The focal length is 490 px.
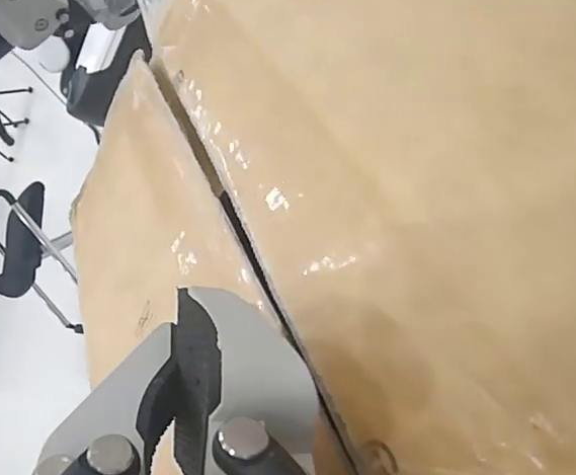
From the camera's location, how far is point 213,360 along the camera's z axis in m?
0.097

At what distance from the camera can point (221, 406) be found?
88 mm

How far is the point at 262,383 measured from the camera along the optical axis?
0.092 m

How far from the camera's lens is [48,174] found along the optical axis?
3.365 meters

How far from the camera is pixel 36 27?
353mm

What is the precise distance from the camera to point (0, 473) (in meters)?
2.739

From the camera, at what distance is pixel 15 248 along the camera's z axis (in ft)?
5.637

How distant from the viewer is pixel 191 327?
10.9 cm

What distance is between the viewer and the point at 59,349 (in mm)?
2379
